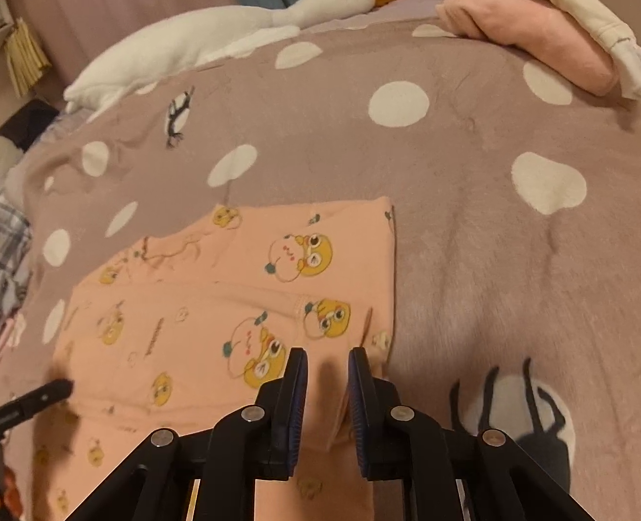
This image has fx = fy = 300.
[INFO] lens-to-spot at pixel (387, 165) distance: 9.6 inches.
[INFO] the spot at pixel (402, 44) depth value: 12.1 inches.
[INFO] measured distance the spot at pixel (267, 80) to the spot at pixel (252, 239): 10.1 inches.
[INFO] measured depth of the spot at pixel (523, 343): 4.8 inches.
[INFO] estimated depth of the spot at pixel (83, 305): 10.5 inches.
